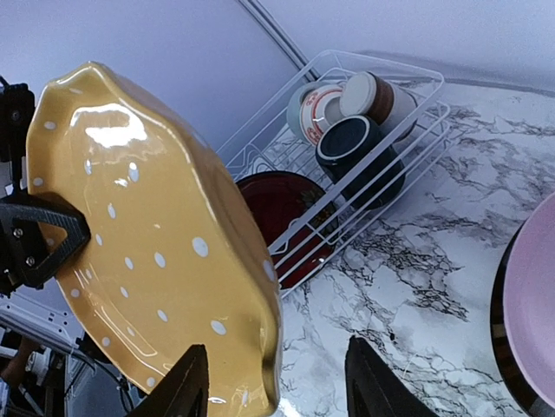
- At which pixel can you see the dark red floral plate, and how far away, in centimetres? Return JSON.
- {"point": [282, 204], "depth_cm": 35.8}
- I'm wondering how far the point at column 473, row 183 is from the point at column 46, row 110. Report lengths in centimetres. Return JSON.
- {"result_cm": 39.9}
